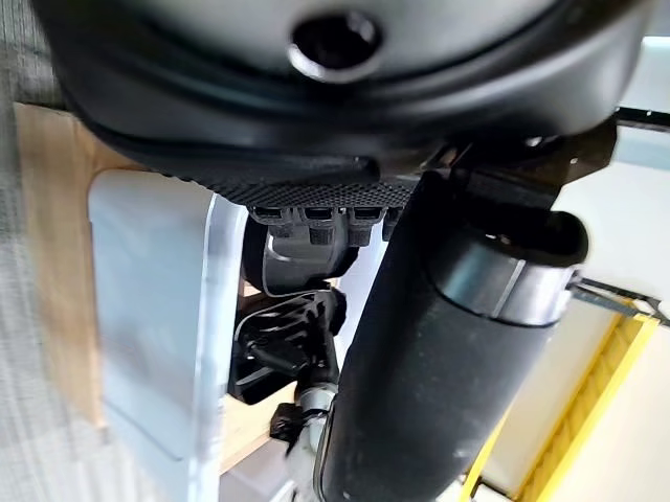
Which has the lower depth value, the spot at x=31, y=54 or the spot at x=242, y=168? the spot at x=242, y=168
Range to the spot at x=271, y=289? 47.1 cm
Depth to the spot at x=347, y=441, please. 9.1 cm
